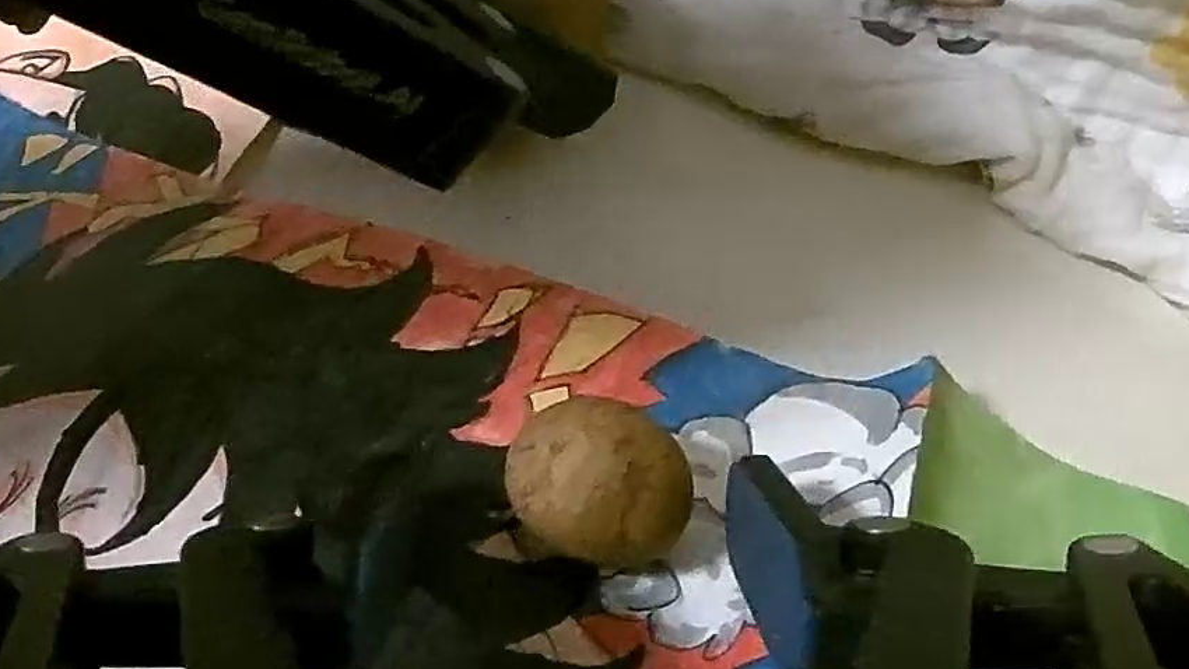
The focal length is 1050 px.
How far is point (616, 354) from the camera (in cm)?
19.2
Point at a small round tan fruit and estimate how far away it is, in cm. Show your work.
Position in the image: (599, 477)
Edge pixels: (503, 461), (693, 509)
Apparent size = √((693 − 503)² + (509 − 461)²) = 196 px
Actual size ≈ 3.0 cm
Distance = focal length × actual size ÷ apparent size = 1050 × 3.0 ÷ 196 = 16.1 cm
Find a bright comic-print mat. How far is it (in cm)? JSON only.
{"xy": [7, 386], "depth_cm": 17.8}
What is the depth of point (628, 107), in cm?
26.0
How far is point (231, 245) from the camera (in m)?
0.21
